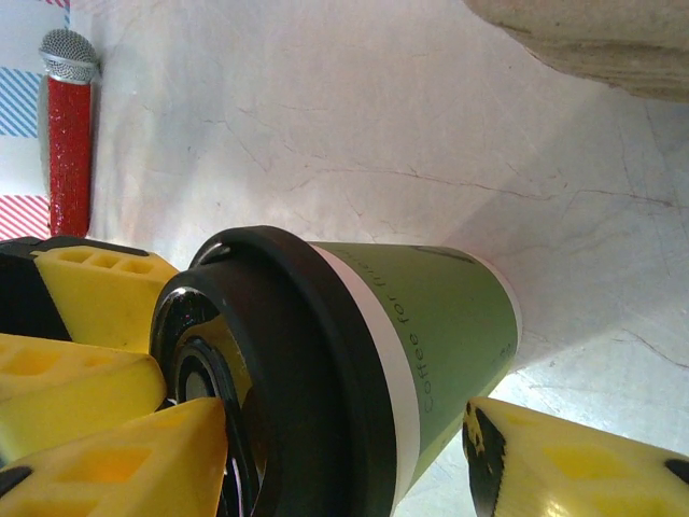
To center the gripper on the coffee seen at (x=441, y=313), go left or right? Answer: right
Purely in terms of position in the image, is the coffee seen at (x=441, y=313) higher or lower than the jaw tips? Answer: higher
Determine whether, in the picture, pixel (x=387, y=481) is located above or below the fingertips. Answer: below
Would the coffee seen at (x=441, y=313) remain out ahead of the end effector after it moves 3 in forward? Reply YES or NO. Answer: NO
